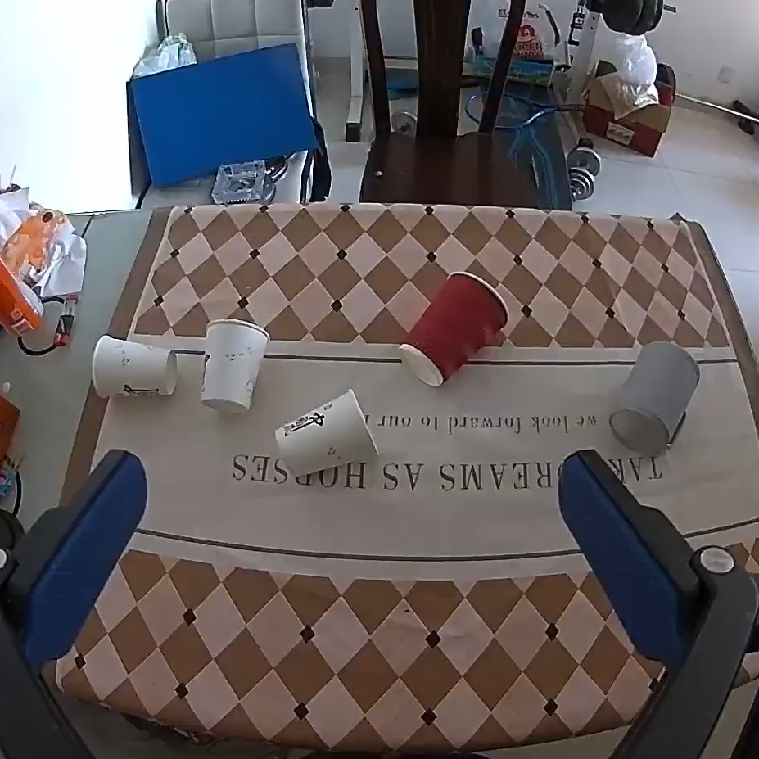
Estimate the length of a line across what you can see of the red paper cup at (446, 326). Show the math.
Physical size ≈ 7.7 cm
Edge pixels: (424, 310), (480, 350)
Apparent size = √((480 − 424)² + (350 − 310)²) = 69 px
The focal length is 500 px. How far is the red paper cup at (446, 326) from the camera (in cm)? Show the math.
Distance = focal length × physical size ÷ apparent size = 500 × 7.7 ÷ 69 = 55.8 cm
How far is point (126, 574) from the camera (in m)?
0.443
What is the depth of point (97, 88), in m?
0.941
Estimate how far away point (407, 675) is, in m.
0.381
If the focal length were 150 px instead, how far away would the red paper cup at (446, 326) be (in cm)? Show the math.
Distance = focal length × physical size ÷ apparent size = 150 × 7.7 ÷ 69 = 16.7 cm
